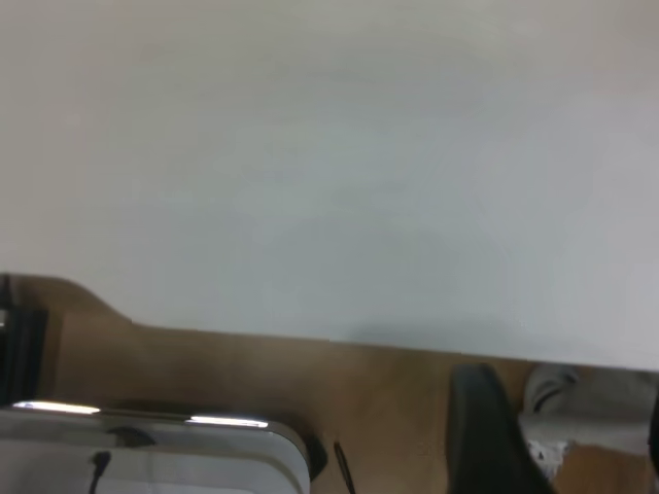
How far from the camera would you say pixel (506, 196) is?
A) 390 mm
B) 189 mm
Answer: A)
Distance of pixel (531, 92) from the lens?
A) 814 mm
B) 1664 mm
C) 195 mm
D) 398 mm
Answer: D)
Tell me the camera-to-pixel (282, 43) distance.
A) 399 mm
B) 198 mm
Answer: A)
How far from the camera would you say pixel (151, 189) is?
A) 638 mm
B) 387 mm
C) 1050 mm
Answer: B)
